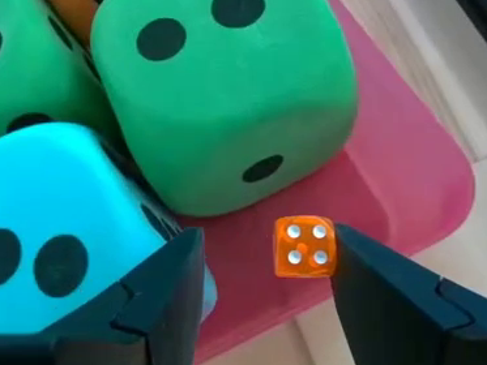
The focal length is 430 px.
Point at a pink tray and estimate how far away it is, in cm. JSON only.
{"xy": [394, 187], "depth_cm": 19.2}
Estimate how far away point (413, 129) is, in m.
0.199
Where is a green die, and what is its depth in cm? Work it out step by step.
Pixel: (219, 50)
Edge pixels: (121, 123), (333, 17)
Span in pixels = sqrt((333 - 121)^2 + (123 - 17)^2) = 237 px
Actual span: about 7.6 cm
Distance from the camera = focal length * actual span / span in pixels = 430 * 7.6 / 237 = 13.8 cm
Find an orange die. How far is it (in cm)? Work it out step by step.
Pixel: (304, 232)
Edge pixels: (305, 215), (305, 277)
Span in pixels = 277 - 215 = 62 px
Actual span: about 1.5 cm
Distance from the camera = focal length * actual span / span in pixels = 430 * 1.5 / 62 = 10.4 cm
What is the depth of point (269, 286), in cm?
18.6
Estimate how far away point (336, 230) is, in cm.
10.3
